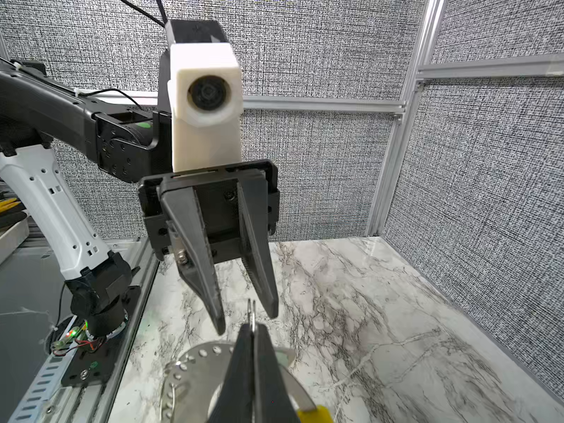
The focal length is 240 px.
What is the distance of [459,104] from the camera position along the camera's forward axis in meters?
0.61

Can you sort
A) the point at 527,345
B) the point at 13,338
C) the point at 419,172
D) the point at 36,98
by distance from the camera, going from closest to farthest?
the point at 36,98
the point at 13,338
the point at 527,345
the point at 419,172

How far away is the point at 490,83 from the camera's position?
546mm

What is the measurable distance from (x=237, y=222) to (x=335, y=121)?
24.69 inches

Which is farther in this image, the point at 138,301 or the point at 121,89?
the point at 121,89

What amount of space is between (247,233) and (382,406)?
1.360ft

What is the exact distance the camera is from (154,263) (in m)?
0.61

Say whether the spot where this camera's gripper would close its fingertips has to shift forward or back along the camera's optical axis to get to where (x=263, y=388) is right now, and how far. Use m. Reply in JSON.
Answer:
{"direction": "back", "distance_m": 0.031}

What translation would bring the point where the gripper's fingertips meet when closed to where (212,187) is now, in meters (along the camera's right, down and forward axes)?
(-0.036, -0.062, 0.061)

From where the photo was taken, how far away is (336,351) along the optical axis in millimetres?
467

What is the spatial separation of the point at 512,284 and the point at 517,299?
26 mm

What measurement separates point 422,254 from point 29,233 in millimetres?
1169

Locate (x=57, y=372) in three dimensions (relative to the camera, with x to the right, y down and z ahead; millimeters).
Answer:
(-372, 250, 361)

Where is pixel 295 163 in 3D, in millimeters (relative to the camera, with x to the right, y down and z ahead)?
(36, -142, 743)

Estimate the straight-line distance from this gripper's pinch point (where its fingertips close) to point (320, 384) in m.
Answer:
0.39

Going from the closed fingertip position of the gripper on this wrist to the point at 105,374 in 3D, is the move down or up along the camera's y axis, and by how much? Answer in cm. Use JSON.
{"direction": "down", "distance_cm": 20.0}

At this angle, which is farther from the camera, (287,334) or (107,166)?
(287,334)

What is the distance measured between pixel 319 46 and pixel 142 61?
45.5cm

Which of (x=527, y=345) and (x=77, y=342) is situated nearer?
(x=77, y=342)

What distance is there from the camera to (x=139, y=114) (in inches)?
10.36

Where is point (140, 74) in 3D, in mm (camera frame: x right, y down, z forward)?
(-362, -326, 553)

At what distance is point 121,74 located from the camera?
543 mm

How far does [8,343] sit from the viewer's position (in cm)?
38.7

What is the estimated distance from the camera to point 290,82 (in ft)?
2.10

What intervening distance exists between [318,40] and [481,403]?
2.497 ft

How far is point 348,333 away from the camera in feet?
1.66

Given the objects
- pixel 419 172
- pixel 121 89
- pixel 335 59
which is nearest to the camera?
pixel 121 89
